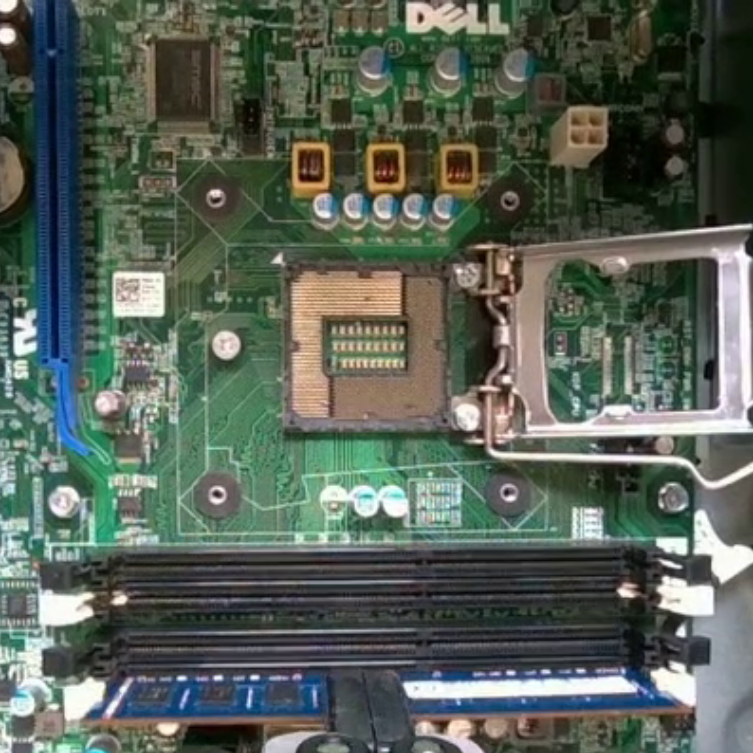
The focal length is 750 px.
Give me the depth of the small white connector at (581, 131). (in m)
0.180
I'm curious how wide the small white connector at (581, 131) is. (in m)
0.013
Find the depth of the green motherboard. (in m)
0.186
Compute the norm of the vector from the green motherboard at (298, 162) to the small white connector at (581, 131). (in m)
0.069
